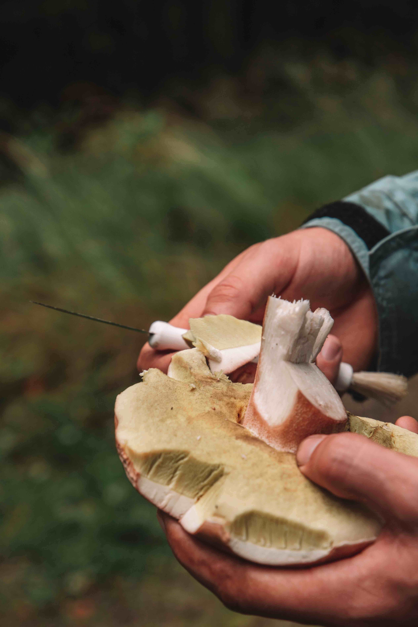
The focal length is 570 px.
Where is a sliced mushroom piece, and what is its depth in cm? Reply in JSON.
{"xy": [224, 341], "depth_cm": 28.5}
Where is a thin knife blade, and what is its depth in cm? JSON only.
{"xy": [90, 318], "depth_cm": 31.5}
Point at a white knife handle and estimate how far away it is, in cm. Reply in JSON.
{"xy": [178, 343], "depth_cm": 31.6}
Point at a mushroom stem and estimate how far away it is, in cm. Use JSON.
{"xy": [292, 378], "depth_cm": 23.3}
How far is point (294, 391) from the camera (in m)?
0.231
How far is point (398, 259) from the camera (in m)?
0.421
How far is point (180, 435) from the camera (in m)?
0.223
